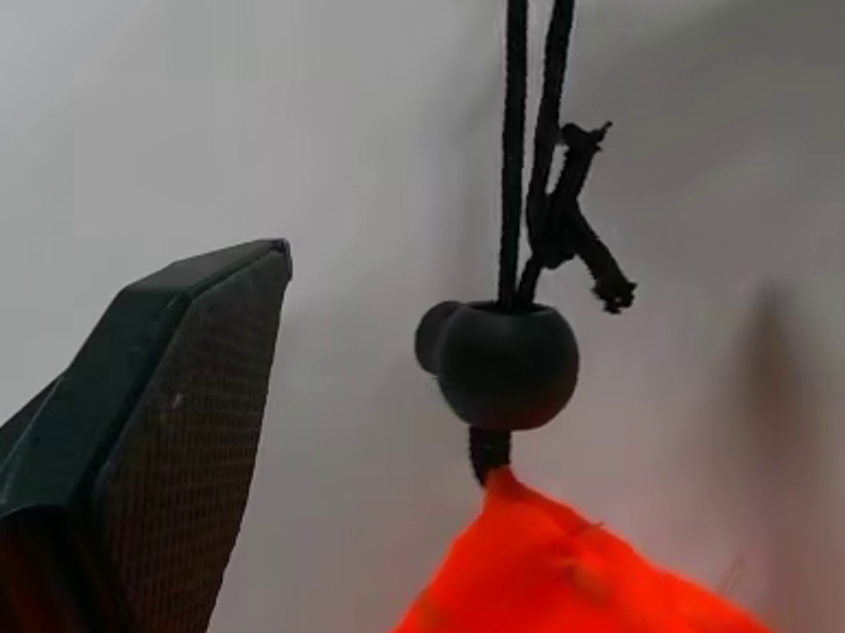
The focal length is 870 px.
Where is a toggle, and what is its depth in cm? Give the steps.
Position in the image: (505, 363)
Endpoints: (496, 304), (496, 431)
Apparent size = 431 − 304 = 127 px
Actual size ≈ 1.5 cm
Depth = focal length × actual size / apparent size = 870 × 1.5 / 127 = 10.3 cm
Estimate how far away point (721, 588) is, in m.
0.11
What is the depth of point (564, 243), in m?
0.12
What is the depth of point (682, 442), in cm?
12.2
